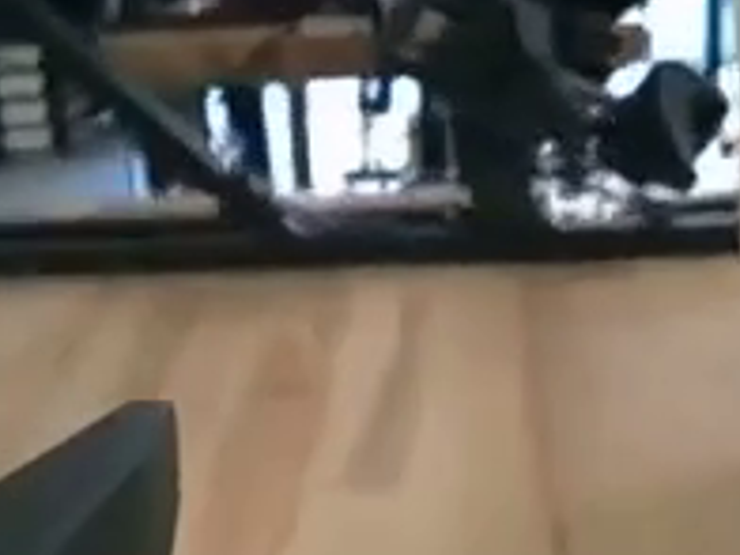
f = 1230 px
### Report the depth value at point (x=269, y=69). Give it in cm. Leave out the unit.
180.7

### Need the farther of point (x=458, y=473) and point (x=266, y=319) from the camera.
point (x=266, y=319)

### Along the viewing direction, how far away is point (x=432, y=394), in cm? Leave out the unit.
59.6

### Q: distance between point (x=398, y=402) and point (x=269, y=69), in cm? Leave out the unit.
128.1

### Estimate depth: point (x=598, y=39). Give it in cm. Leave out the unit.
59.3

